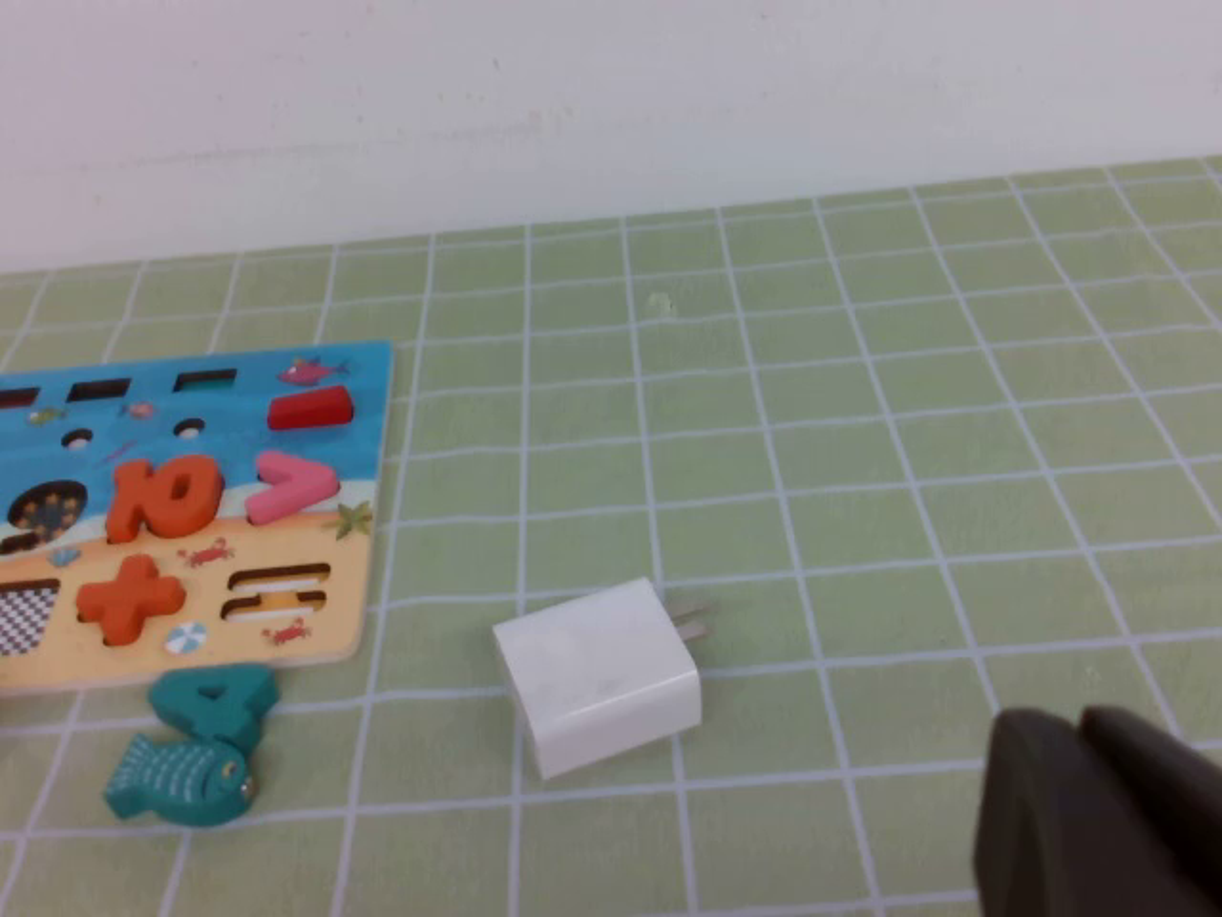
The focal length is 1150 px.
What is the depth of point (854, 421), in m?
0.451
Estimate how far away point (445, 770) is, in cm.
34.5
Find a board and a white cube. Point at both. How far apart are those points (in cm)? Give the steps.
Board: at (188, 497), depth ≈ 42.8 cm
White cube: at (600, 669), depth ≈ 33.9 cm
Difference in the image plane ≈ 16.0 cm
Depth difference = 42.8 - 33.9 = 8.9 cm
Distance = √(difference in the image plane² + depth difference²) = √(16.0² + 8.9²) = 18.3 cm
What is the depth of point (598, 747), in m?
0.337
